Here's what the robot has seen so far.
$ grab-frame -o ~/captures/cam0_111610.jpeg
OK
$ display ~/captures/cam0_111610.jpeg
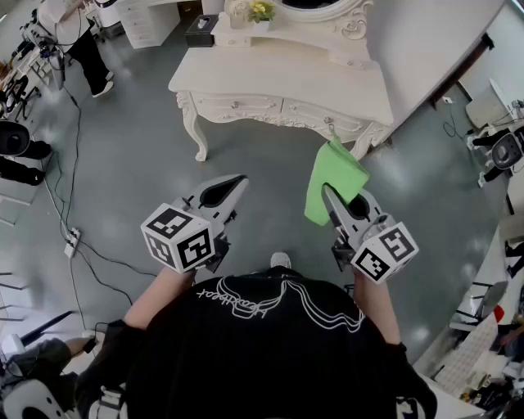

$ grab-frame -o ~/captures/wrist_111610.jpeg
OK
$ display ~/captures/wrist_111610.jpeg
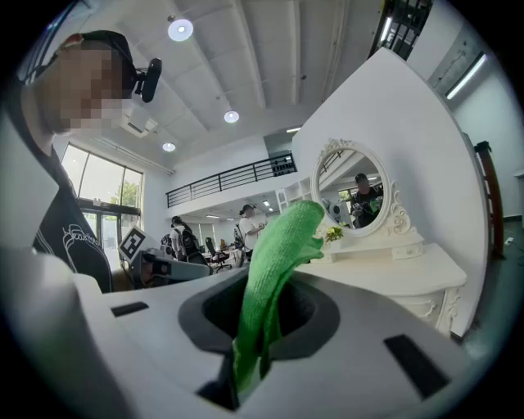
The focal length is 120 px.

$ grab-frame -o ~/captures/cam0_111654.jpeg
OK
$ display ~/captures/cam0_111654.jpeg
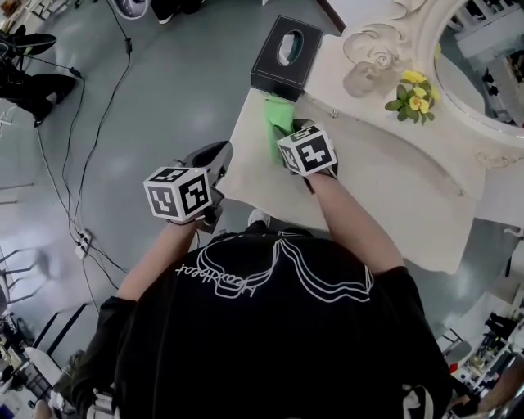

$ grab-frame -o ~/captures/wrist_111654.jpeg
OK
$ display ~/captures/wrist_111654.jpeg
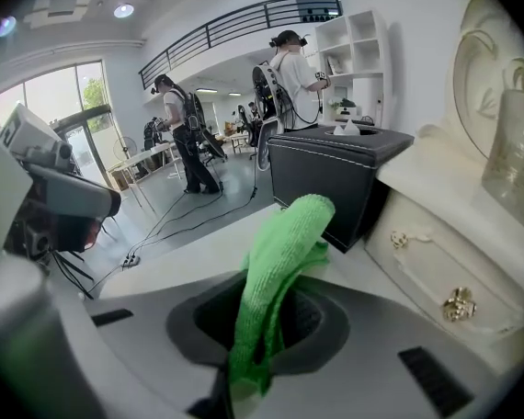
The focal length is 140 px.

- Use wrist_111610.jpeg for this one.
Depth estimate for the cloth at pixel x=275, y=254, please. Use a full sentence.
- The z-distance from the camera to the cloth at pixel x=275, y=254 is 0.07 m.
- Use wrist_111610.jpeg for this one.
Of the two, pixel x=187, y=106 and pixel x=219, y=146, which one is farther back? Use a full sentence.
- For pixel x=187, y=106 versus pixel x=219, y=146, the deeper object is pixel x=219, y=146.
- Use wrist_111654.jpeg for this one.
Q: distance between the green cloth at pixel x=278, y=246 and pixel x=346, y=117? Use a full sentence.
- A string stretched from the green cloth at pixel x=278, y=246 to pixel x=346, y=117 would measure 2.12 m.
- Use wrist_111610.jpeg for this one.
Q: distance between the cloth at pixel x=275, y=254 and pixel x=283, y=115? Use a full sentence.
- The vector from the cloth at pixel x=275, y=254 to pixel x=283, y=115 has a length of 5.88 m.
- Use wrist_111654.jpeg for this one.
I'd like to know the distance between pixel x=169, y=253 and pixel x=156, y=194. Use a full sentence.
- distance from pixel x=169, y=253 to pixel x=156, y=194 is roughly 2.88 m
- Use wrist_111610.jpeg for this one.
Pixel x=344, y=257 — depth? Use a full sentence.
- The estimated depth of pixel x=344, y=257 from the camera is 0.75 m.
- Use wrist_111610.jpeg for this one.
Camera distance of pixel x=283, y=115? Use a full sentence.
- From where the picture was taken, pixel x=283, y=115 is about 4.43 m away.
